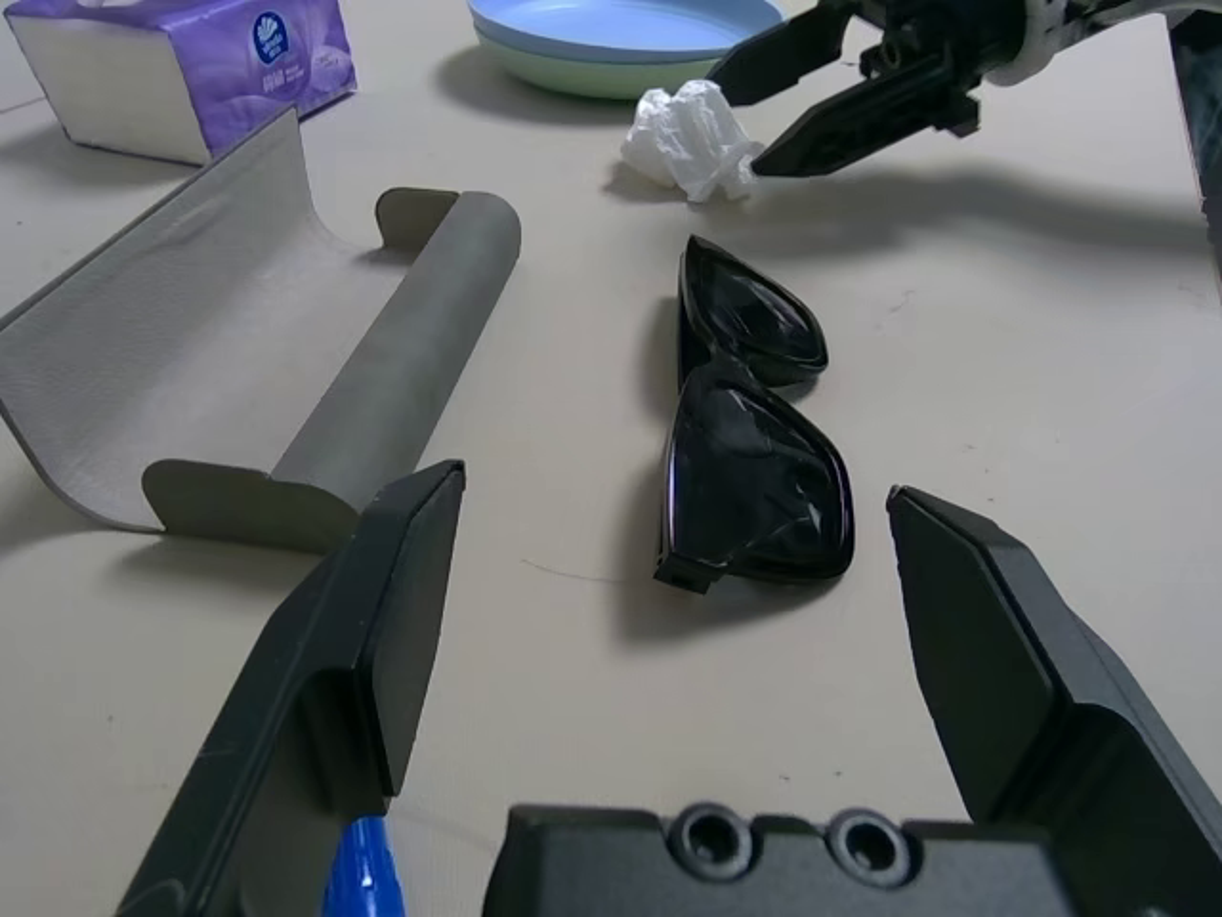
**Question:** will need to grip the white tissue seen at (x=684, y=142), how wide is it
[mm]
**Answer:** about 44 millimetres

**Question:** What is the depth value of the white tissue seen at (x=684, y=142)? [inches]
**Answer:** about 13.6 inches

